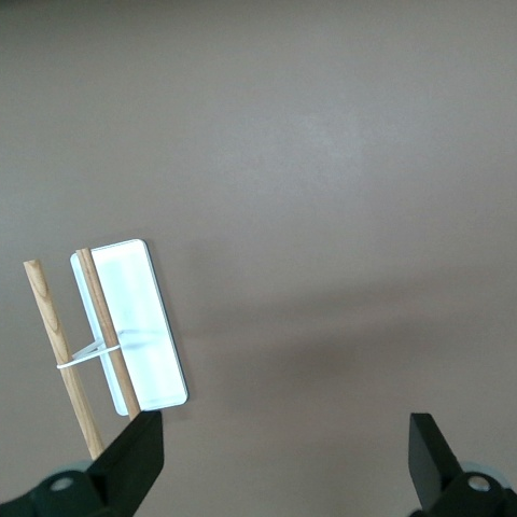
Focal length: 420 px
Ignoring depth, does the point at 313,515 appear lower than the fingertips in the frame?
Yep.
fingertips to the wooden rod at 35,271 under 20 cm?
Nope.
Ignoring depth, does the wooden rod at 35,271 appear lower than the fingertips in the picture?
Nope.
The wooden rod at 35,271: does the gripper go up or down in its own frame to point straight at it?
Up.
